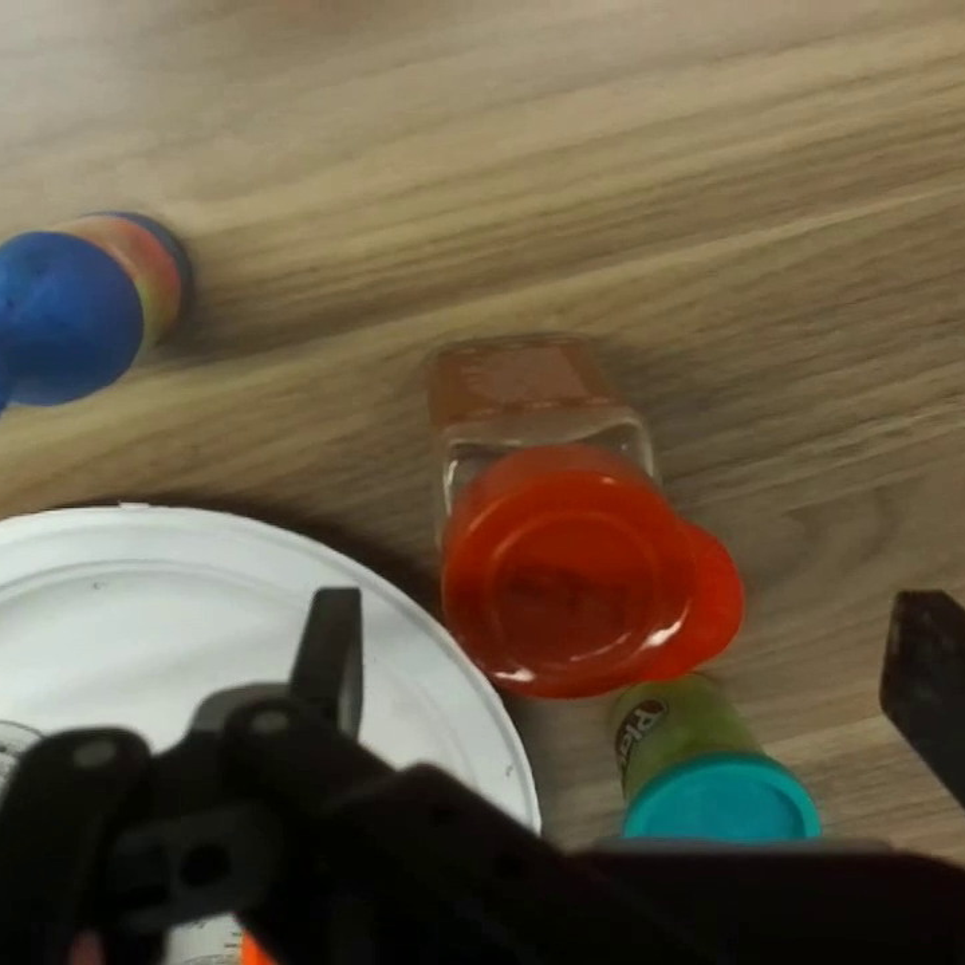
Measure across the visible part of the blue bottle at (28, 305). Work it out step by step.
Actual size ~ 3.3 cm
Edges: (7, 240), (62, 404)
Size in the image = sqrt((62 - 7)**2 + (404 - 240)**2) = 173 px
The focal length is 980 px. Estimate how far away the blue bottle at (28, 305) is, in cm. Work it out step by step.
Depth = focal length * actual size / size in the image = 980 * 3.3 / 173 = 18.7 cm
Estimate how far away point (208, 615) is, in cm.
28.3
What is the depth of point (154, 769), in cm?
11.1
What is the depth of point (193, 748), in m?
0.117
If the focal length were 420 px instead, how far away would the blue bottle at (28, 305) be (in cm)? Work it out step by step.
Depth = focal length * actual size / size in the image = 420 * 3.3 / 173 = 8.0 cm
